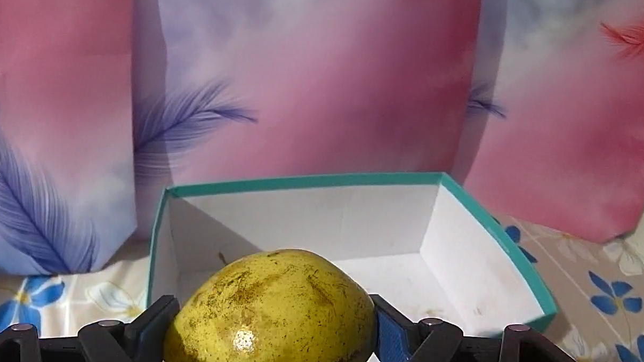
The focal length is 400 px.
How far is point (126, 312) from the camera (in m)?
0.36
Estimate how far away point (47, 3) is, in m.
0.29
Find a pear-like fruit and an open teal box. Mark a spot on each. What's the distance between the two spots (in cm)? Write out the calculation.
Pear-like fruit: pixel (268, 327), depth ≈ 10.6 cm
Open teal box: pixel (529, 280), depth ≈ 26.5 cm
Offset in the image plane ≈ 21.0 cm
Depth offset = 26.5 - 10.6 = 15.9 cm
Straight-line distance = √(offset in the image plane² + depth offset²) = √(21.0² + 15.9²) = 26.3 cm
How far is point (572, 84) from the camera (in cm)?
39.9
